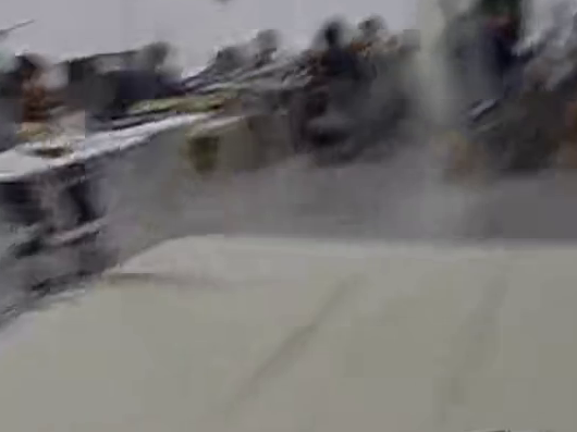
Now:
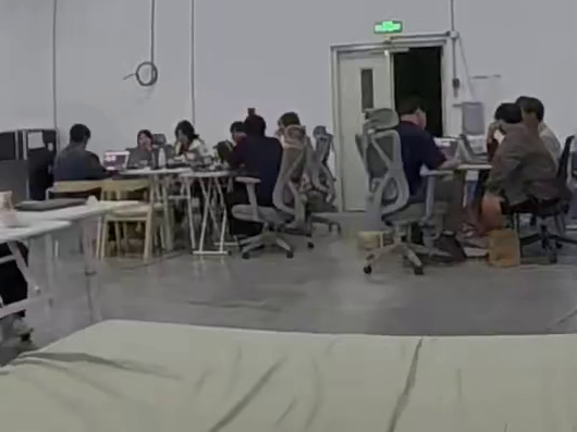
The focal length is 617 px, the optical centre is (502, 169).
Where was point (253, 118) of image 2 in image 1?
[335, 25]
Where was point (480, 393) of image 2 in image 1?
[575, 304]
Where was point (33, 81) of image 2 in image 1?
[106, 6]
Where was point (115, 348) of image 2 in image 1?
[188, 266]
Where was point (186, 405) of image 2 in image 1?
[261, 320]
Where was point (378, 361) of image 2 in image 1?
[458, 270]
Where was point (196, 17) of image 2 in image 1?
out of view
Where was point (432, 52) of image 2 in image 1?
out of view
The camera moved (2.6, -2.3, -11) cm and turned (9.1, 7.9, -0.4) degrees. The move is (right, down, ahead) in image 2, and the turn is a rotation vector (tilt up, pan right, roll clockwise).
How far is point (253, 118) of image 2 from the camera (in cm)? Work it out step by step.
Match in image 1: (335, 25)
Lens distortion: too large to triangulate
Depth ~ 524.5 cm
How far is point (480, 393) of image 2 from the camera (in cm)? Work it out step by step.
Match in image 1: (575, 304)
Lens distortion: too large to triangulate
Depth ~ 124.6 cm
